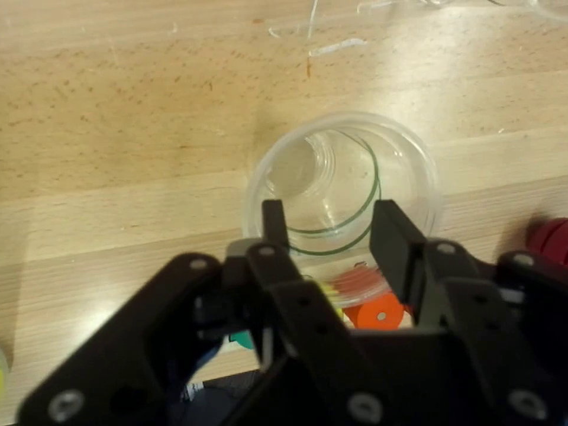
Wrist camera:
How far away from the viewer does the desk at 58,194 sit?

~27.0cm

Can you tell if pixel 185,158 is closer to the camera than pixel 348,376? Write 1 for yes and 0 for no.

0

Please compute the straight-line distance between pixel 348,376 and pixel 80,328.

~28.1cm

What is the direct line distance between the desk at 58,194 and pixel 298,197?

~15.8cm

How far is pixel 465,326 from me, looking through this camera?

~8.9cm

